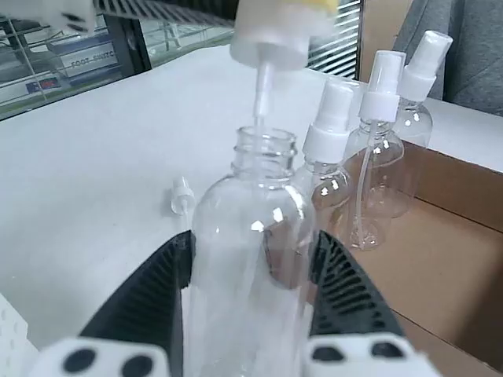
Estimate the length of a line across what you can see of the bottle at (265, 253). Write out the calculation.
Real size ≈ 3.9 cm
Edges: (195, 250), (309, 256)
Size in the image = √((309 - 195)² + (256 - 250)²) = 114 px
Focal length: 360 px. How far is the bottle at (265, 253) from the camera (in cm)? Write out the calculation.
Distance = focal length · real size / size in the image = 360 · 3.9 / 114 = 12.3 cm
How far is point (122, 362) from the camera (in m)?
0.07
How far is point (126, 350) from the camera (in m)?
0.07
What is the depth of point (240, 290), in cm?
11.9
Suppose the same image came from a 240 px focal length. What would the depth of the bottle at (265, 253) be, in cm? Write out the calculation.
Distance = focal length · real size / size in the image = 240 · 3.9 / 114 = 8.2 cm
